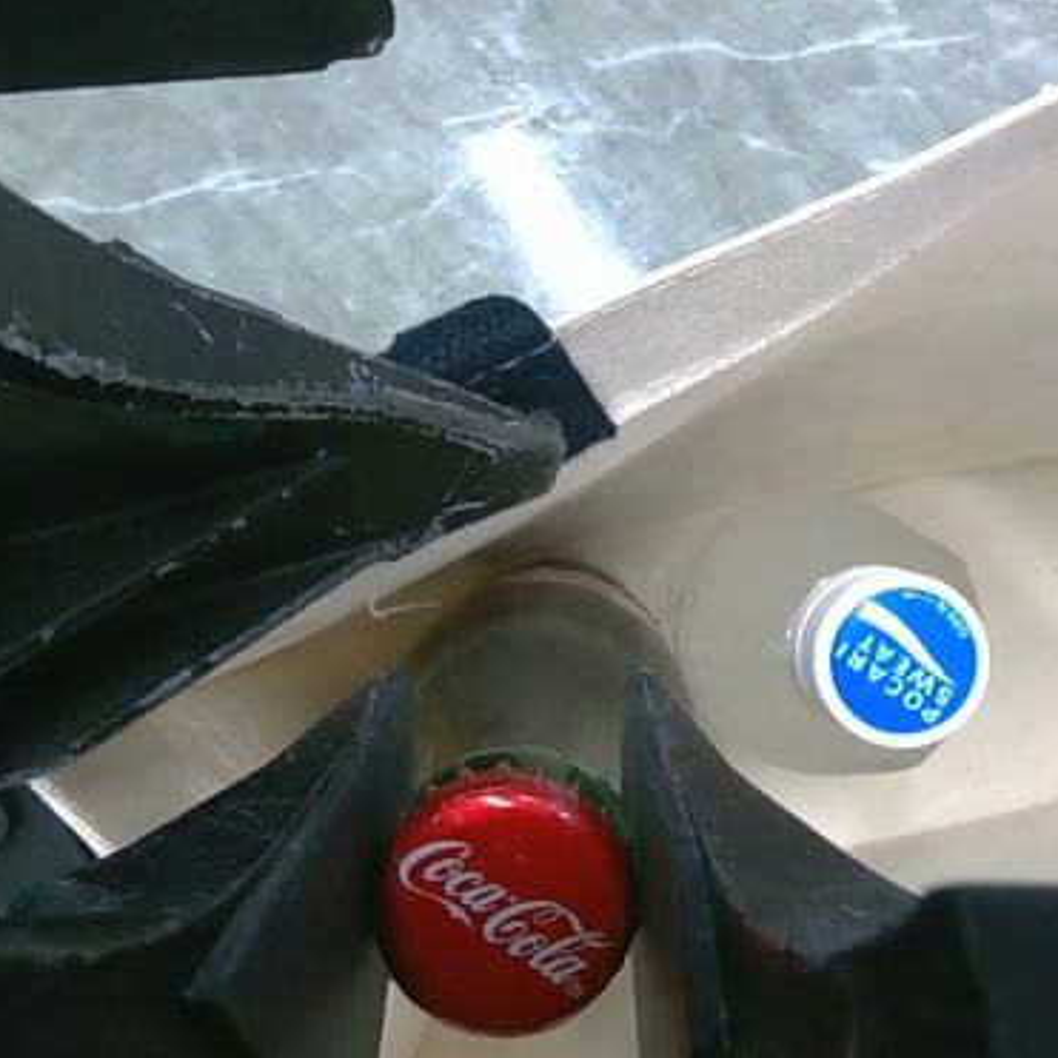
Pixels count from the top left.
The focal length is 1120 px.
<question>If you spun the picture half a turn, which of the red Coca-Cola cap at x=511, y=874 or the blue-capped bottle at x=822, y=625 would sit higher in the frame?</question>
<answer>the red Coca-Cola cap</answer>
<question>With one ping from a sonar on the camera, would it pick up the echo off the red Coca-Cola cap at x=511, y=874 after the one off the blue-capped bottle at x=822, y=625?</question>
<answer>no</answer>
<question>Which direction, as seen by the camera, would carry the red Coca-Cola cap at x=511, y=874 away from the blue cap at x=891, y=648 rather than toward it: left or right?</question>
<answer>left</answer>
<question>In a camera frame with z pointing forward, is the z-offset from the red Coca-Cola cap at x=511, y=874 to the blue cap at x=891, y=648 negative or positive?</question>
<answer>positive</answer>
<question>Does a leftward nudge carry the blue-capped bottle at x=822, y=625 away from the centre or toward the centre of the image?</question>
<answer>toward the centre</answer>
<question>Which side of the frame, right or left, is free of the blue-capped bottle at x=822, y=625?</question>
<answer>left</answer>
